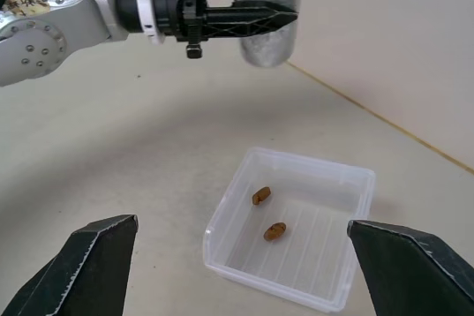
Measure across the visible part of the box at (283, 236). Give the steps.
True size ≈ 11.2 cm
Endpoints: (270, 294), (302, 156)
Size in pixels = √((302 - 270)² + (294 - 156)²) = 142 px
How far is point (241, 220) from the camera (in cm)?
29.2
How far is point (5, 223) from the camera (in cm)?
33.0
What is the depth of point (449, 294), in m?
0.064
